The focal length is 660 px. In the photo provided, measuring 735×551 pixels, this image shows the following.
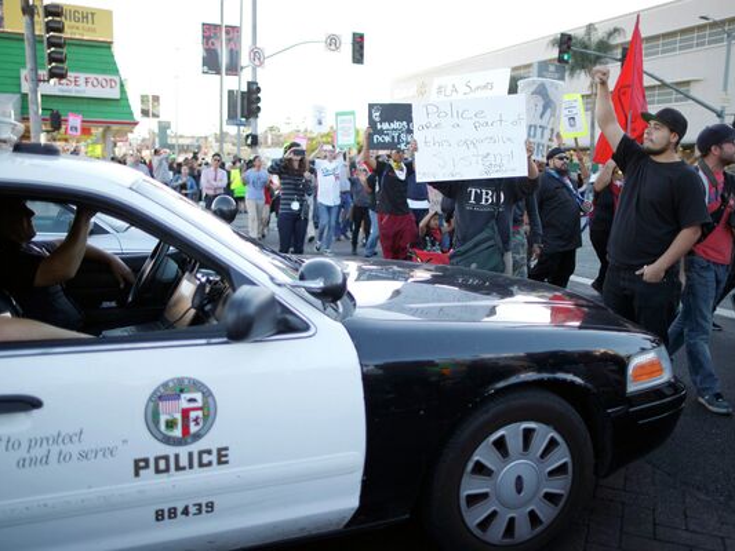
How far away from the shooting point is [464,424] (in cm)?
243

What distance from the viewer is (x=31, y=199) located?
6.90 feet

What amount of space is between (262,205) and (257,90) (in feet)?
30.7

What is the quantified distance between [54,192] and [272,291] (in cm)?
75

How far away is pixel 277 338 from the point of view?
7.09 feet

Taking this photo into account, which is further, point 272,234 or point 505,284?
point 272,234

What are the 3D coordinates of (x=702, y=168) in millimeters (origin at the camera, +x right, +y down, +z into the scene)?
(2350, -750, 4620)

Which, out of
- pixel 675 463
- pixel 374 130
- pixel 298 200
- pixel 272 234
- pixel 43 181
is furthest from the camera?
pixel 272 234

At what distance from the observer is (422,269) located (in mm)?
3610

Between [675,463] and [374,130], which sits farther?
[374,130]

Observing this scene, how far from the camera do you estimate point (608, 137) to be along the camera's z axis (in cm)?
417

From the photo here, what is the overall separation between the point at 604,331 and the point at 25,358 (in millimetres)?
2162

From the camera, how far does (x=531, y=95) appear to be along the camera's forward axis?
5.94 metres

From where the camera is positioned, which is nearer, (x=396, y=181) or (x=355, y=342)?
(x=355, y=342)

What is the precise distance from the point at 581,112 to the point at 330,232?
484 cm

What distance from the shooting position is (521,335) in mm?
2538

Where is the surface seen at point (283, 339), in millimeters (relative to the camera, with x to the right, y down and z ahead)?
(-277, 211, 2166)

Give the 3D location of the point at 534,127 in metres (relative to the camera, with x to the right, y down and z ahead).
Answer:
(1.51, -1.34, 5.96)

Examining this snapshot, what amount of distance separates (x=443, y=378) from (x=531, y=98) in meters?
4.25

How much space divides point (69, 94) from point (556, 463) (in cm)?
2690

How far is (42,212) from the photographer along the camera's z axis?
5.49 meters

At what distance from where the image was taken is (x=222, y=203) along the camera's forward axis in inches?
153

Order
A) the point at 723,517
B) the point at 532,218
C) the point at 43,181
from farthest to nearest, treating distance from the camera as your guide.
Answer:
1. the point at 532,218
2. the point at 723,517
3. the point at 43,181
